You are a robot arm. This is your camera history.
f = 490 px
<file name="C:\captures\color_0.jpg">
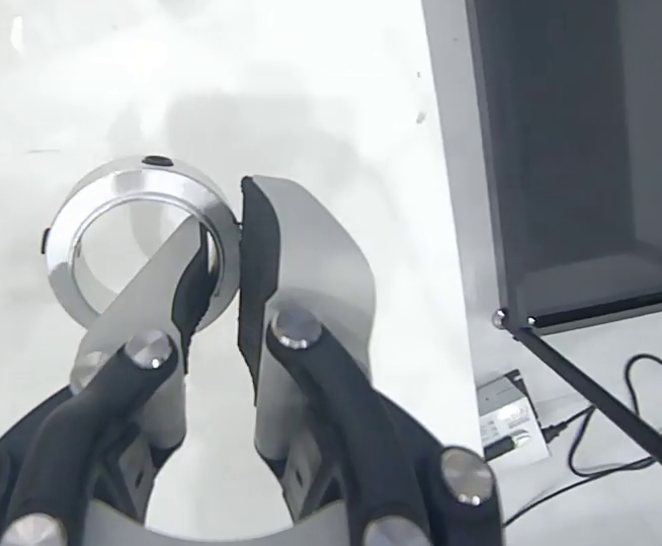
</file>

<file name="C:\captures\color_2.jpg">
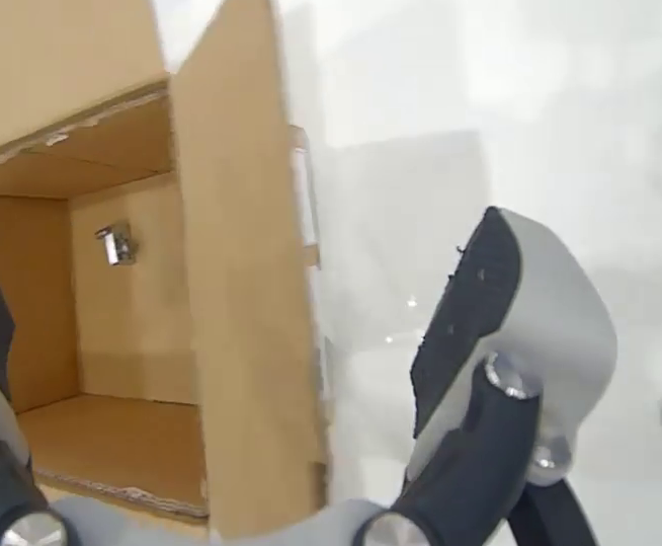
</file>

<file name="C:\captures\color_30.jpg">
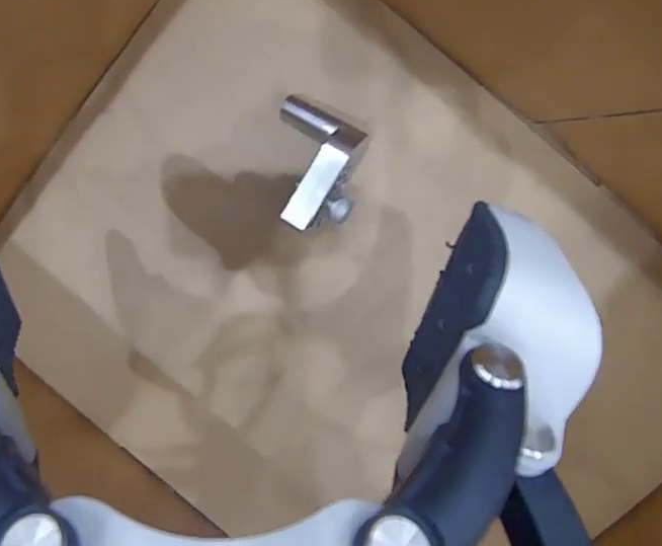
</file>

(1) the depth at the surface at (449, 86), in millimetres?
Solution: around 186 mm
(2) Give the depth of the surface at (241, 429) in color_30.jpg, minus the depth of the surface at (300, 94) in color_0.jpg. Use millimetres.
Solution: 51 mm
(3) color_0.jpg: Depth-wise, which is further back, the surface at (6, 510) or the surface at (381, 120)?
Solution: the surface at (381, 120)
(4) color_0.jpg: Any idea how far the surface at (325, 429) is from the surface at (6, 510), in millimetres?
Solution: around 48 mm
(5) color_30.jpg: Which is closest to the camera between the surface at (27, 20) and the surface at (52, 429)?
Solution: the surface at (27, 20)
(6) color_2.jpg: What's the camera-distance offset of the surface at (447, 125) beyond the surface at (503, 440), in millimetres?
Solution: around 266 mm
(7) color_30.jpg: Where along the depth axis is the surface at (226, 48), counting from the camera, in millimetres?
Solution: around 176 mm
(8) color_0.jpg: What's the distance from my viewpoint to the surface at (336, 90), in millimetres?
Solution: around 171 mm
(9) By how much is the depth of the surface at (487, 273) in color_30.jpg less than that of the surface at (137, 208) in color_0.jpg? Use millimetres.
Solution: 80 mm
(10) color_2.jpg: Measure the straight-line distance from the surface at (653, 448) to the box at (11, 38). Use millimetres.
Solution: around 476 mm
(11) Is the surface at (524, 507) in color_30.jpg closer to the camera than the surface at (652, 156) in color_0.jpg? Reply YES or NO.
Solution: YES
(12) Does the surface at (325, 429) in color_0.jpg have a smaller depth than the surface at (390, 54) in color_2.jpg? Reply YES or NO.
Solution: YES
